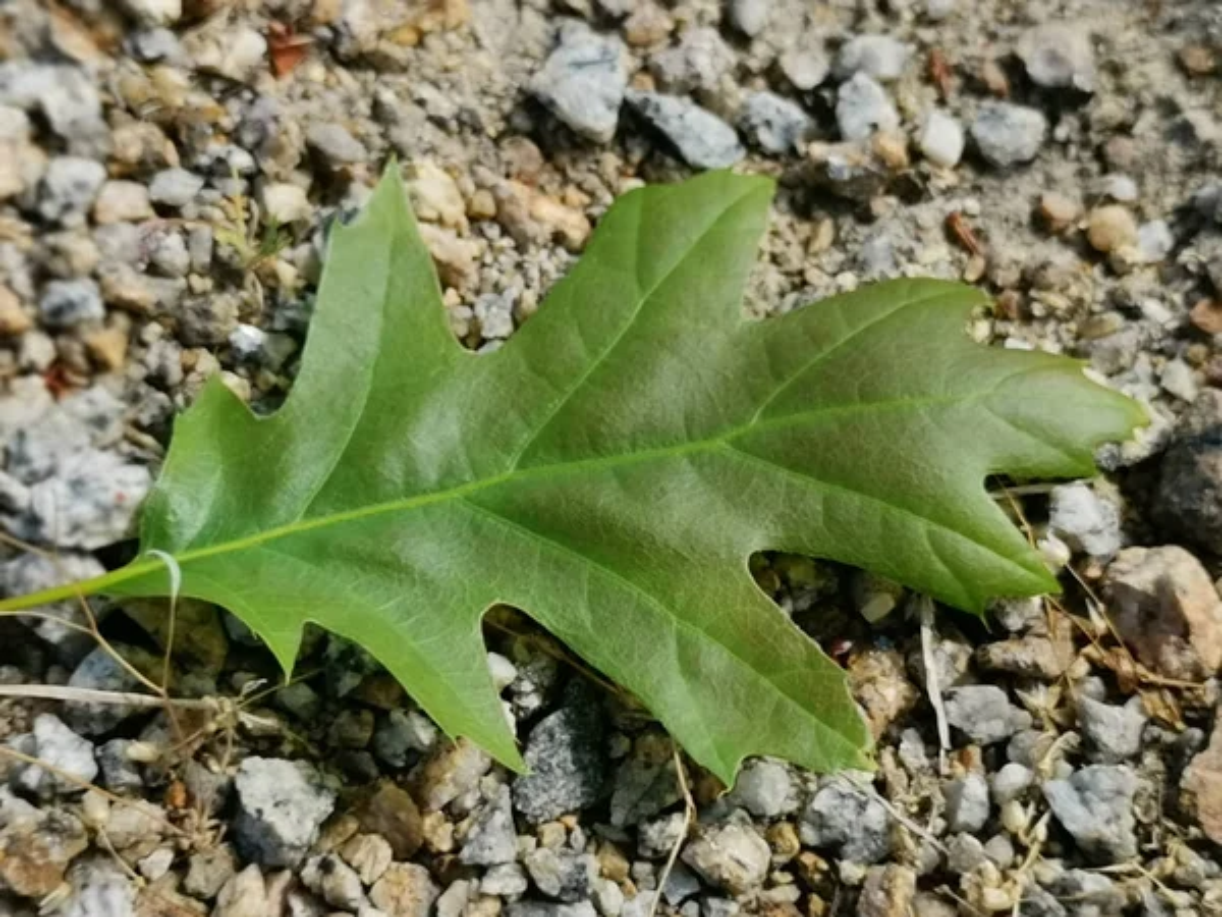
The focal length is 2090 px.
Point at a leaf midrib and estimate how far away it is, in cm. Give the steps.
Position in the image: (546, 473)
Opposite edges: (1, 604), (994, 392)
Span in the image = √((994 - 1)² + (604 - 392)²) = 1015 px
True span ≈ 12.4 cm
Depth = focal length · true span / span in the image = 2090 · 12.4 / 1015 = 25.5 cm
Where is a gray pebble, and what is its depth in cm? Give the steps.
Position in the image: (563, 761)
Opposite edges: (538, 822), (589, 693)
Span in the image = √((589 - 538)² + (822 - 693)²) = 139 px
True span ≈ 1.7 cm
Depth = focal length · true span / span in the image = 2090 · 1.7 / 139 = 25.6 cm
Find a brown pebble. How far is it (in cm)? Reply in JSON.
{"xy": [394, 820], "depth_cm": 25.3}
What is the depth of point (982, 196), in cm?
28.9
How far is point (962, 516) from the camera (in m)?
0.25
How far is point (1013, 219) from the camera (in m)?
0.29
